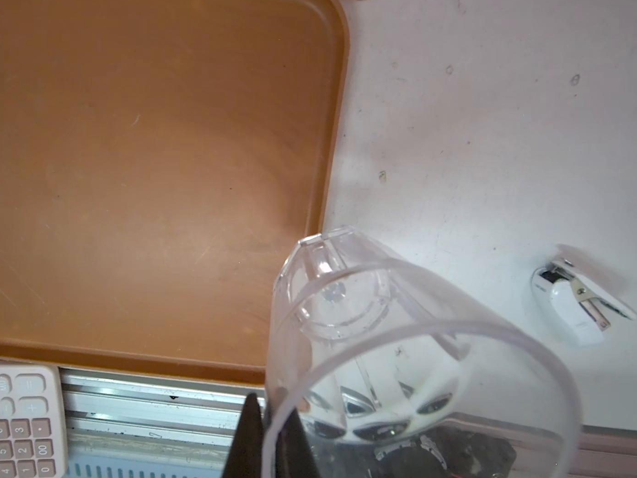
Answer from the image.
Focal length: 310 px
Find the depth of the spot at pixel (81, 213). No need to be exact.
Approx. 20 centimetres.
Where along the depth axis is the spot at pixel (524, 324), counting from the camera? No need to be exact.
Approx. 27 centimetres.
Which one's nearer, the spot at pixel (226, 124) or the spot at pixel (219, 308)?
The spot at pixel (226, 124).
